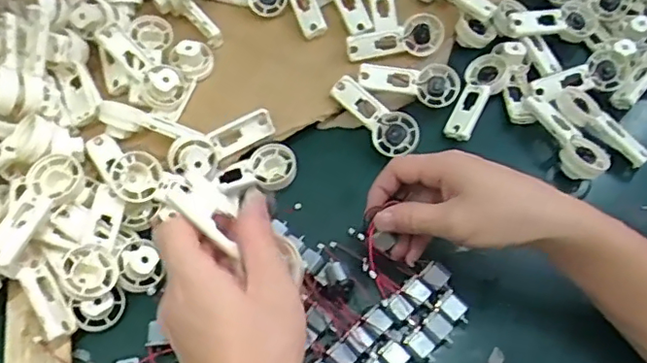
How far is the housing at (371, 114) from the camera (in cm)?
52.5
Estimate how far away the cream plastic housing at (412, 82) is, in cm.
54.6
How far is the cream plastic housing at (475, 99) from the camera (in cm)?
54.3
